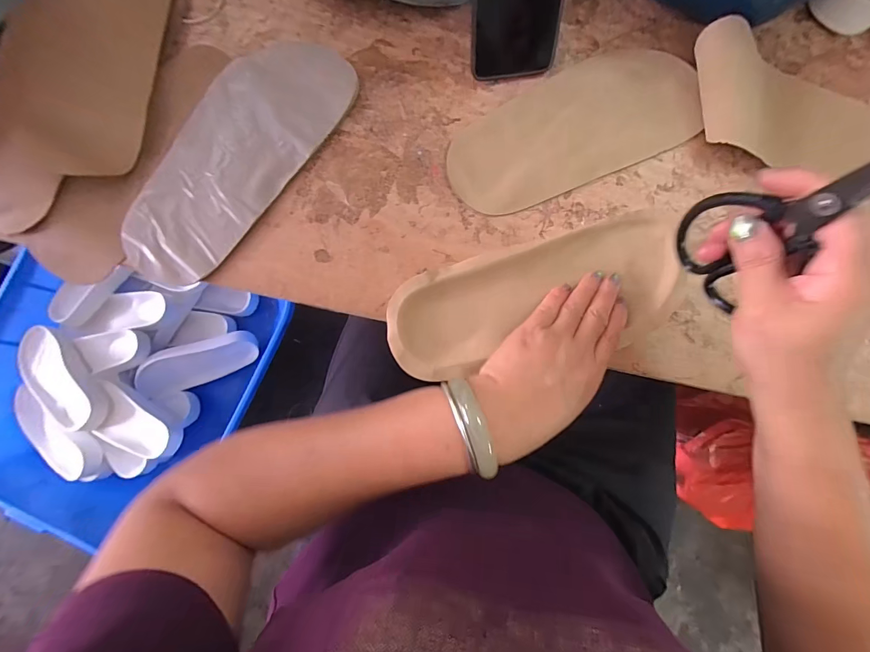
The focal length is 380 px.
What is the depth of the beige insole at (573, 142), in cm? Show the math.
Edge pixels: (447, 178), (696, 77)
True size across the line of sight ≈ 25.1 cm
Size in the image = sqrt((696 - 447)^2 + (178 - 77)^2) = 269 px
Depth = focal length * true size / size in the image = 380 * 25.1 / 269 = 35.5 cm
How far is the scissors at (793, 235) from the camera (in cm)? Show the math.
Edge pixels: (683, 268), (869, 164)
True size across the line of sight ≈ 12.1 cm
Size in the image = sqrt((869 - 683)^2 + (268 - 164)^2) = 213 px
Depth = focal length * true size / size in the image = 380 * 12.1 / 213 = 21.6 cm
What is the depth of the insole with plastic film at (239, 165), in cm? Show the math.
Edge pixels: (327, 47), (137, 273)
True size across the line of sight ≈ 26.7 cm
Size in the image = sqrt((327 - 137)^2 + (273 - 47)^2) = 295 px
Depth = focal length * true size / size in the image = 380 * 26.7 / 295 = 34.4 cm
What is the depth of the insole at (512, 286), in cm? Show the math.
Edge pixels: (390, 347), (679, 263)
True size across the line of sight ≈ 24.7 cm
Size in the image = sqrt((679 - 390)^2 + (347 - 263)^2) = 301 px
Depth = focal length * true size / size in the image = 380 * 24.7 / 301 = 31.2 cm
